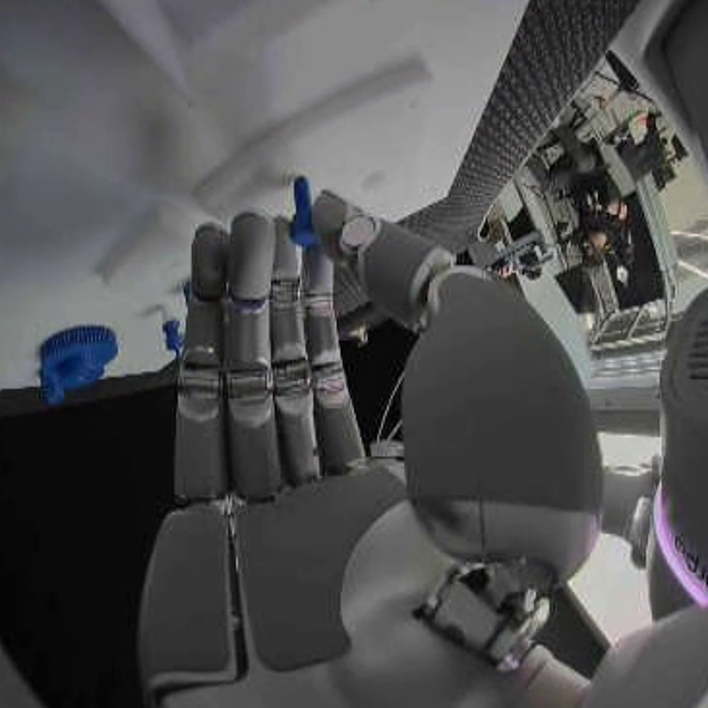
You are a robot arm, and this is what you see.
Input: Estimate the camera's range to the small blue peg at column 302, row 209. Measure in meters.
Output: Close to 0.103 m.
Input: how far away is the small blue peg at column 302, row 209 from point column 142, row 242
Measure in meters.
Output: Straight line: 0.080 m.
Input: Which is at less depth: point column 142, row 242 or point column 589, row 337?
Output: Should be point column 142, row 242.
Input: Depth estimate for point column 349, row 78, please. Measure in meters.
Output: It's about 0.074 m away.
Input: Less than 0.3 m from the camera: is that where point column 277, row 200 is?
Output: yes
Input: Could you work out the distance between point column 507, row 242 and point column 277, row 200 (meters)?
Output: About 1.540 m.
